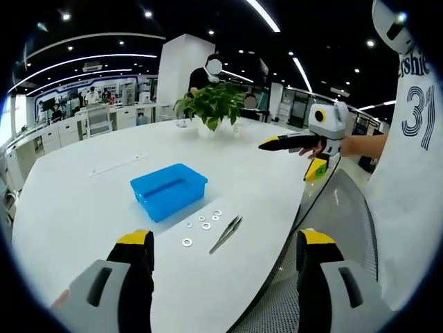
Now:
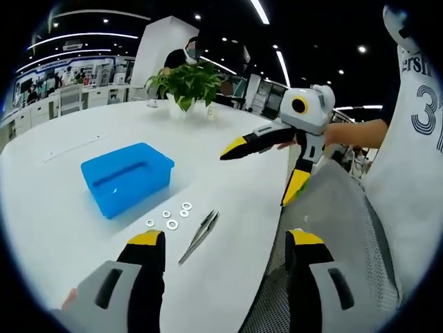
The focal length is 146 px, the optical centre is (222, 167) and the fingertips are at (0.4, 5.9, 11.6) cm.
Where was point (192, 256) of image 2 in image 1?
[219, 249]
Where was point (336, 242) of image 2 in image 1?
[345, 242]
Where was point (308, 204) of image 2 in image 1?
[321, 207]
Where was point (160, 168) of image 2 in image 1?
[195, 184]
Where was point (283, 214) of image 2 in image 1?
[298, 216]
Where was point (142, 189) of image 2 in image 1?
[183, 199]
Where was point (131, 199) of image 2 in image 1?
[174, 207]
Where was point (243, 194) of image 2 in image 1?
[264, 201]
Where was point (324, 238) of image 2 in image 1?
[335, 238]
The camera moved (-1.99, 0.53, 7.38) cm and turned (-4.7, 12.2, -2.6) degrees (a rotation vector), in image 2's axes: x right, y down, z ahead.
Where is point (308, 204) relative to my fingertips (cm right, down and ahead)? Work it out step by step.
Same point in image 1: (321, 207)
Lens distortion: too large to triangulate
Depth ≈ 28.3 cm
Right of the camera ≈ 19.7 cm
Down from the camera ≈ 8.5 cm
From the fingertips = (right, down, depth) - fingertips = (19.7, 8.5, 28.3) - (0.4, 5.9, 11.6) = (19.3, 2.6, 16.7) cm
If I closed now, would that point be between the fingertips? no
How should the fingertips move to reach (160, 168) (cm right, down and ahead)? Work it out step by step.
Same point in image 1: (195, 184)
Lens distortion: small
With the camera's turn undone = (195, 184) rotated by (4.7, -12.2, 2.6) degrees = (161, 171)
Disparity in y = 171 - 168 = 3 px, too small to triangulate
Depth ≈ 29.4 cm
Right of the camera ≈ -13.3 cm
Down from the camera ≈ 0.4 cm
From the fingertips = (right, down, depth) - fingertips = (-13.3, 0.4, 29.4) - (0.4, 5.9, 11.6) = (-13.7, -5.5, 17.8) cm
If I closed now, would that point be between the fingertips? no
